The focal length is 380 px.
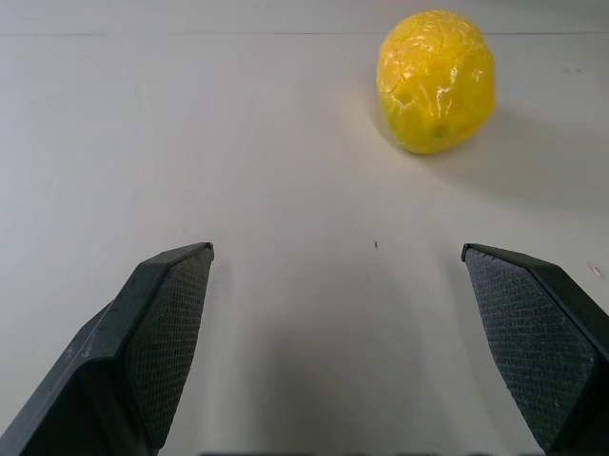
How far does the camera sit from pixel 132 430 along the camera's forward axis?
0.06 m

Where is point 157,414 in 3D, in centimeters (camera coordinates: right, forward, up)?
(-2.7, 6.7, -3.4)

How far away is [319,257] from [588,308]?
81 mm

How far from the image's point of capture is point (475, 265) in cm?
9.8

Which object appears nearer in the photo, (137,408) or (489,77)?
(137,408)

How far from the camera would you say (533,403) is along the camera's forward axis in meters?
0.07

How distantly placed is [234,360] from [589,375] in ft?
0.27

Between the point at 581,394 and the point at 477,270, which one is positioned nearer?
the point at 581,394

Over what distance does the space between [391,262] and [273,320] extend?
0.151ft

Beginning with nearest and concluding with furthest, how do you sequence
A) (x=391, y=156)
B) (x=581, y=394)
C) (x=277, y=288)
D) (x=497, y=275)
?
(x=581, y=394), (x=497, y=275), (x=277, y=288), (x=391, y=156)

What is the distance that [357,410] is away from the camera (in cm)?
10.1

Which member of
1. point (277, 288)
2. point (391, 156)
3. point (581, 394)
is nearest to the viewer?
point (581, 394)

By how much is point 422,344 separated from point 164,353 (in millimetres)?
76

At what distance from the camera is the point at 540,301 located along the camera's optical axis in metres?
0.07

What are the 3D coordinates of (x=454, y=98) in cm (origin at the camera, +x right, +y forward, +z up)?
(6.0, 15.1, 5.3)

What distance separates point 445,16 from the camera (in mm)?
165

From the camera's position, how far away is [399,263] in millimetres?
132

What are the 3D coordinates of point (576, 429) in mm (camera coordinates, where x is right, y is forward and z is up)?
(45, 61, -33)

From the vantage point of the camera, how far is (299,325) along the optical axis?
11.5 cm

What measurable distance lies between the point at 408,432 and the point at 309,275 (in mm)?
54

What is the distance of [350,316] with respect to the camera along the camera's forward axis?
11.8cm

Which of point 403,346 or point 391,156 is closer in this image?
point 403,346
